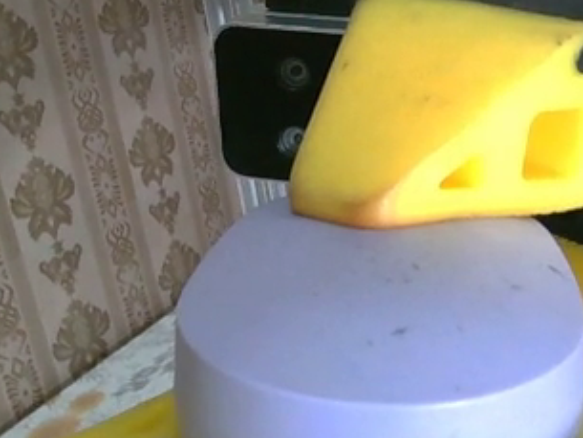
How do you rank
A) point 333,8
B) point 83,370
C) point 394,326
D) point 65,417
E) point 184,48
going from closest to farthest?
point 394,326 < point 333,8 < point 65,417 < point 83,370 < point 184,48

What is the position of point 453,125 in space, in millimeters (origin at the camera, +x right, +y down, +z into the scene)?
(18, -10, 82)

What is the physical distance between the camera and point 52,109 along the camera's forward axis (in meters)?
0.68

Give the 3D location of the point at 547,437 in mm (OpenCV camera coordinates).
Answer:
(21, 18, 62)

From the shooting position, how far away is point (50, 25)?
67.3cm

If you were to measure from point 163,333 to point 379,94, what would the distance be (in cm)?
68.6

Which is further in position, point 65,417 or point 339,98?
point 65,417

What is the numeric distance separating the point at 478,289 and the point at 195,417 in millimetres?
28

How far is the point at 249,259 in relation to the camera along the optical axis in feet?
0.25

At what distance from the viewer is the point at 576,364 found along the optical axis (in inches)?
2.53

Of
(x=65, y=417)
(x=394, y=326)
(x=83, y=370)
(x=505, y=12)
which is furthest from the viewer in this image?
(x=83, y=370)

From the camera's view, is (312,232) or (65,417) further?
(65,417)

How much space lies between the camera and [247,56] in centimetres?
18.4

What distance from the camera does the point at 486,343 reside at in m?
0.06

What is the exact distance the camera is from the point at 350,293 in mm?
70

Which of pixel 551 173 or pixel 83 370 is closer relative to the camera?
pixel 551 173

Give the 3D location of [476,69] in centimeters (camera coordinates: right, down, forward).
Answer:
(2.1, -1.7, 8.3)

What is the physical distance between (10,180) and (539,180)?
2.034ft

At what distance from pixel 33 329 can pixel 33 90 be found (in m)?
0.21

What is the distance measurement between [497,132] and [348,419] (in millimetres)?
40

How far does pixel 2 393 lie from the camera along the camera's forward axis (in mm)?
652

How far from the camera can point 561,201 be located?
3.62 inches
